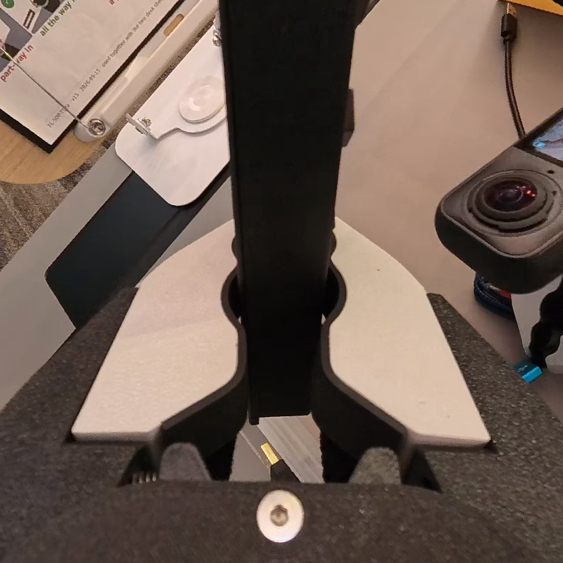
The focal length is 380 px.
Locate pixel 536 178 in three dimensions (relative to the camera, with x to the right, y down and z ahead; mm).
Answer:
(85, -35, 124)

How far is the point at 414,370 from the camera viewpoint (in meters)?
0.076

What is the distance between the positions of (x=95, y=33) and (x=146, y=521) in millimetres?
301

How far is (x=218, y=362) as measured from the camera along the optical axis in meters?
0.077

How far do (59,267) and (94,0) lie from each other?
0.973 ft

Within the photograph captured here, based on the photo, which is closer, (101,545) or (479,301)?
(101,545)

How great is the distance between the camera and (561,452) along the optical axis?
2.50 inches

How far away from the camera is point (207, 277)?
0.322 feet

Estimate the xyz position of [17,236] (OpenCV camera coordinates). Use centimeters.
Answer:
(-115.1, -20.6, 165.8)

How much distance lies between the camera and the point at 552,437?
6.6 centimetres

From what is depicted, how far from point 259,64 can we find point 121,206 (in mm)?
420

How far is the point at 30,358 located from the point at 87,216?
0.548ft

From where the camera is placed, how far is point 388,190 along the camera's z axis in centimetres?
32.1

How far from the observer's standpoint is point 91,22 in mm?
243

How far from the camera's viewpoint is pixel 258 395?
11.8 centimetres

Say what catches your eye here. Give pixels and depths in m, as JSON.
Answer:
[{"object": "long black USB hub", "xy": [282, 40], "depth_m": 0.056}]
